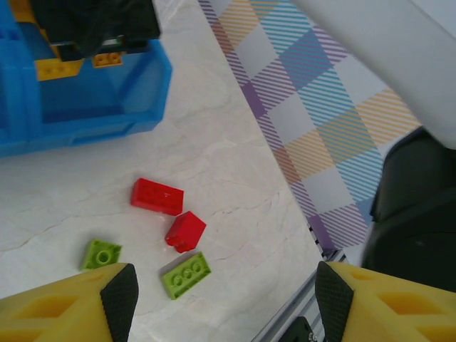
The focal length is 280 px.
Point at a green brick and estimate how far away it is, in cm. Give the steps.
Pixel: (192, 271)
Edges: (179, 265), (193, 285)
Size in pixels = √((193 - 179)² + (285 - 265)²) = 24 px
Actual size ≈ 3.1 cm
Distance from the camera = focal length × actual size / size in pixels = 280 × 3.1 / 24 = 36.2 cm
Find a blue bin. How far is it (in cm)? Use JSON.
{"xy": [105, 103], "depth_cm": 37.4}
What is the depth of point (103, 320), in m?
0.069
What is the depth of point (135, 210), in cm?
35.0
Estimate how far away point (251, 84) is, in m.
0.667
